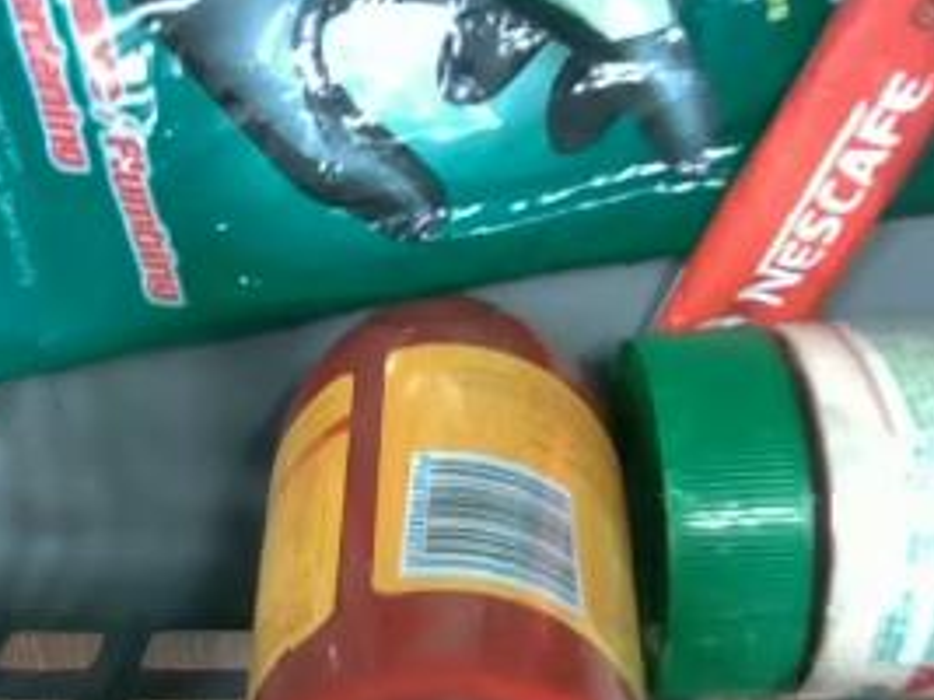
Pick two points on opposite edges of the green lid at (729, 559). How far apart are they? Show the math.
True size ≈ 6.2 cm
Edges: (708, 334), (742, 690)
Size in the image = √((742 - 708)² + (690 - 334)²) = 358 px
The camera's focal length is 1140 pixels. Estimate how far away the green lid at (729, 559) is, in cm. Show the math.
Distance from the camera = focal length × true size / size in the image = 1140 × 6.2 / 358 = 19.7 cm
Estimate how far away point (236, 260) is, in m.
0.210
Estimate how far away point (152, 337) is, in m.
0.222
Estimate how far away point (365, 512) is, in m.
0.150
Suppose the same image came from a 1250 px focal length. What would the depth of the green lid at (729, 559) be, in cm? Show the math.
Distance from the camera = focal length × true size / size in the image = 1250 × 6.2 / 358 = 21.6 cm
